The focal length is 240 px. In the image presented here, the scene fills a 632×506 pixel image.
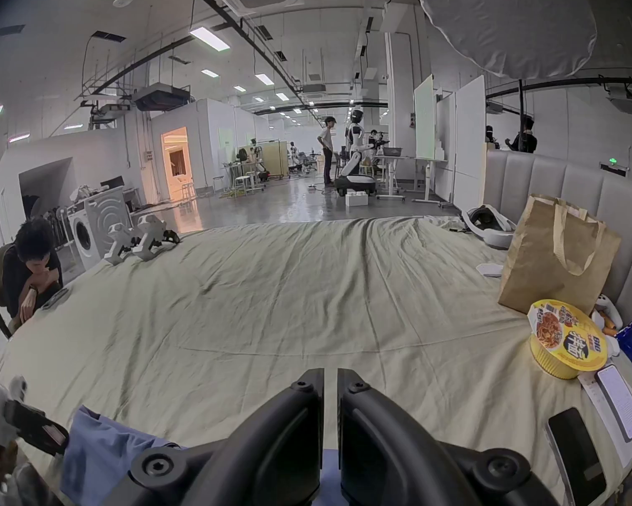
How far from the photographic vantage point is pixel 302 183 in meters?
5.885

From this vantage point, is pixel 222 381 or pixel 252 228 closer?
pixel 222 381

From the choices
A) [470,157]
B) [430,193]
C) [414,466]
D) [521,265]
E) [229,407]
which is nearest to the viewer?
[414,466]

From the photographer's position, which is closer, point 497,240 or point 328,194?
point 497,240

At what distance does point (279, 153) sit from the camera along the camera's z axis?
21.738 ft

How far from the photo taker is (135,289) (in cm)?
60.0

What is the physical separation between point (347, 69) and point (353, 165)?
4589mm

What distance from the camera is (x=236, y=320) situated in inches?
17.66

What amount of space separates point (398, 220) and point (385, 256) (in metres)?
0.386

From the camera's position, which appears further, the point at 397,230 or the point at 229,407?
the point at 397,230

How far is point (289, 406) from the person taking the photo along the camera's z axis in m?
0.071

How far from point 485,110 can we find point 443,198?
189.3 cm

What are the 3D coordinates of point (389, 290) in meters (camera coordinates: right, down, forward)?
(0.165, 0.083, 0.507)

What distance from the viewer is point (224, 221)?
3.607 meters

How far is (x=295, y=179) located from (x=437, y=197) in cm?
406.1

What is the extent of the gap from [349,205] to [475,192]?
1.803 metres

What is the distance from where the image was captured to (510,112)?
5.393 metres

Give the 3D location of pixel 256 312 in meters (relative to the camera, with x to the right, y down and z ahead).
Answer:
(-0.124, 0.122, 0.472)

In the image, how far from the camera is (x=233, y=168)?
617.0 cm

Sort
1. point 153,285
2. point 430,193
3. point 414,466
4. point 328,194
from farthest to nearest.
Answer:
point 328,194
point 430,193
point 153,285
point 414,466

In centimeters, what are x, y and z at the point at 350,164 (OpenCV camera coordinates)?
(59.5, -159.5, 404.9)

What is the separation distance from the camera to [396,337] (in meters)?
0.376

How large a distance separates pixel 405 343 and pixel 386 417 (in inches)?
13.37
